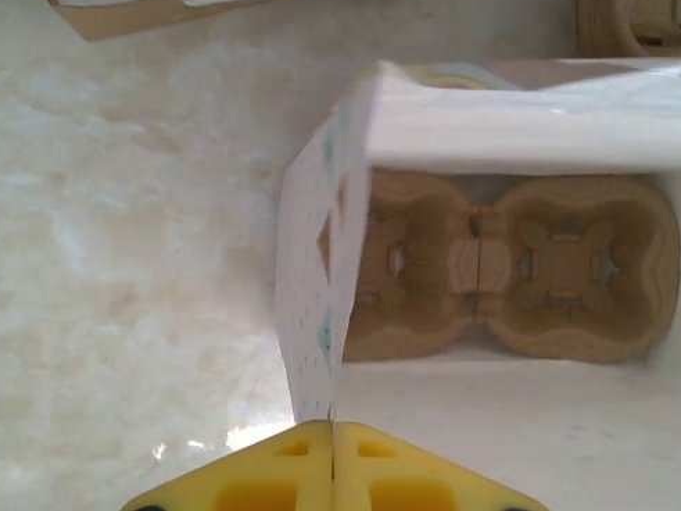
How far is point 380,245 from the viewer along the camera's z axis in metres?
0.33

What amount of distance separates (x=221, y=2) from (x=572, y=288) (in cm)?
26.2

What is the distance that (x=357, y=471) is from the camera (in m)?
0.07

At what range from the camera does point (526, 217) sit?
12.50 inches

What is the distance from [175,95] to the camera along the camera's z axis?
327mm

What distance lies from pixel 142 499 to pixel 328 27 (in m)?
0.32

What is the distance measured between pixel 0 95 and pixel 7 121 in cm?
1.6

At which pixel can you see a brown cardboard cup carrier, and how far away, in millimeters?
[512, 267], 316 millimeters

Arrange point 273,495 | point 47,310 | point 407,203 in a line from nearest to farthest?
point 273,495
point 407,203
point 47,310

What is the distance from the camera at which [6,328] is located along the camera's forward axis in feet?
1.06

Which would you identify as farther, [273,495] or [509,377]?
[509,377]

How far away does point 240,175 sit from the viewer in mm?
336

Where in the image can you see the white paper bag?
(311, 260)

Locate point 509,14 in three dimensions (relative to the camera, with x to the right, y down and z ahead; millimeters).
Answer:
(110, -156, 353)

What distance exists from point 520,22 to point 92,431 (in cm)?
37.7

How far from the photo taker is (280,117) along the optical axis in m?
0.34

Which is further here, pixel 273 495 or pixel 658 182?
pixel 658 182

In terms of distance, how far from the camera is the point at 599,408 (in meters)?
0.27

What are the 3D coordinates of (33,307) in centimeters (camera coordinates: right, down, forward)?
(-18.6, 3.2, 32.5)
